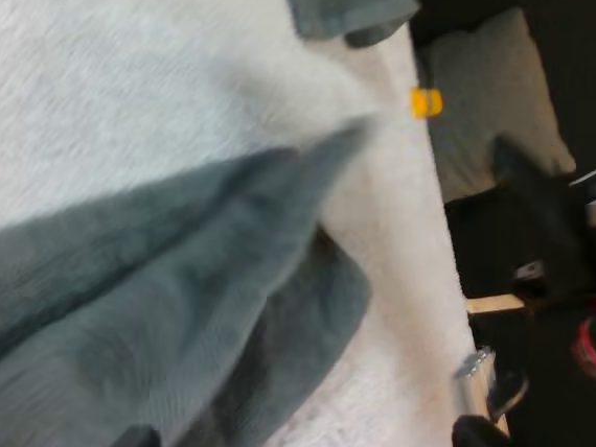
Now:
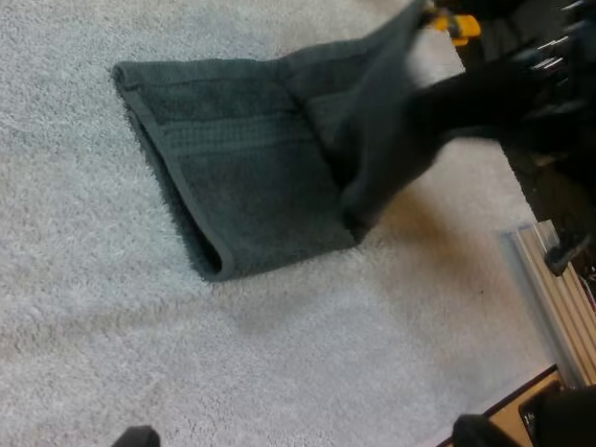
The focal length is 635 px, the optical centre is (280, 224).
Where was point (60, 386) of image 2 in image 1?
out of view
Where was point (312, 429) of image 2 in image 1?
out of view
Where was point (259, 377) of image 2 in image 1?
out of view
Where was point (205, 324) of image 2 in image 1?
out of view
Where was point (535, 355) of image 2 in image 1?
out of view
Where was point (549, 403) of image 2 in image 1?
out of view
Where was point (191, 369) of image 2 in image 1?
out of view
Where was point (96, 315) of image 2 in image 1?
out of view
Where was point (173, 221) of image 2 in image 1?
out of view
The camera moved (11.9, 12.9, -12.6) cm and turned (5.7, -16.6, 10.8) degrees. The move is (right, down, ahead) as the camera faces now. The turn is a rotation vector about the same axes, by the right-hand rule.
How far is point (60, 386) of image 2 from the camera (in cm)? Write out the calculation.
Match in image 1: out of view, so can't triangulate
Depth by eye ~ 27.8 cm
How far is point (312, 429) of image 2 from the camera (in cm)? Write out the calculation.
Match in image 1: out of view, so can't triangulate
Depth by eye ~ 35.5 cm
